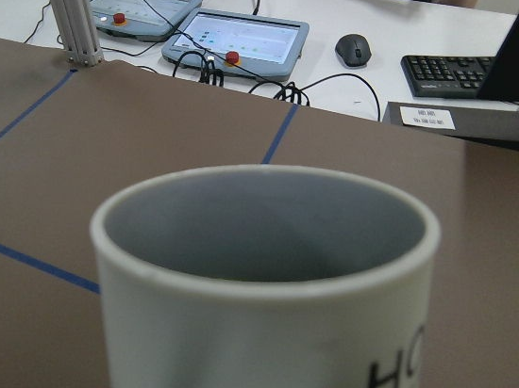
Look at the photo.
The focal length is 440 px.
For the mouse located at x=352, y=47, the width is 6.6 cm.
